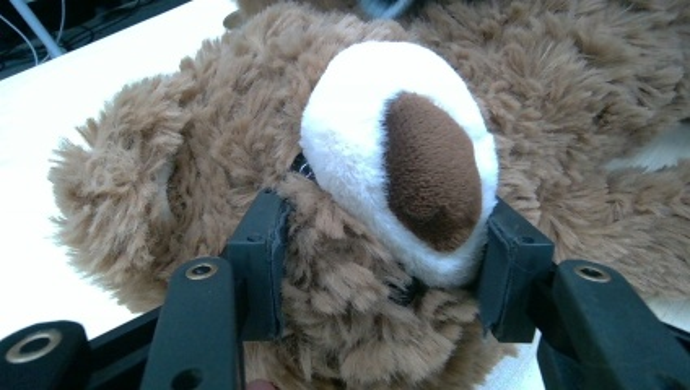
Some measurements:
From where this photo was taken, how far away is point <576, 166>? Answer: I'd say 17.2 cm.
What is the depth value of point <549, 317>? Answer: I'd estimate 7.2 cm.
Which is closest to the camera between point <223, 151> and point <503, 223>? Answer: Point <503, 223>, by the look of it.
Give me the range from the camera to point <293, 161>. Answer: About 11.0 cm from the camera.
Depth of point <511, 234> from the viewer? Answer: The camera is 8.1 cm from point <511, 234>.
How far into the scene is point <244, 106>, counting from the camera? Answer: Close to 12.6 cm.
